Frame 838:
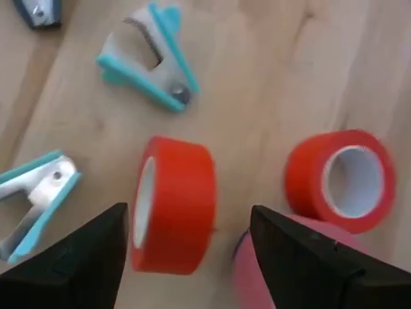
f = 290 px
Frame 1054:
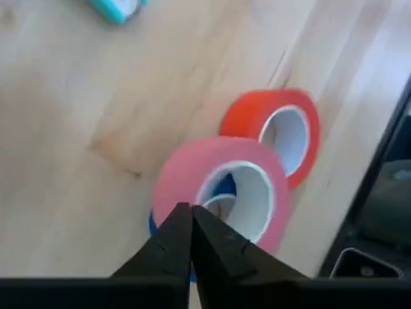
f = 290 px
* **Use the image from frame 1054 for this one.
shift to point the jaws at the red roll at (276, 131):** 65 mm to the right, 10 mm up
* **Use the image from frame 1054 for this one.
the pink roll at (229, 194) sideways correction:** 24 mm to the right
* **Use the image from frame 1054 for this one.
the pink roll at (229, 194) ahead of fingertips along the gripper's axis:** 42 mm
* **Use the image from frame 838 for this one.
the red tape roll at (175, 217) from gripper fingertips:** 7 mm
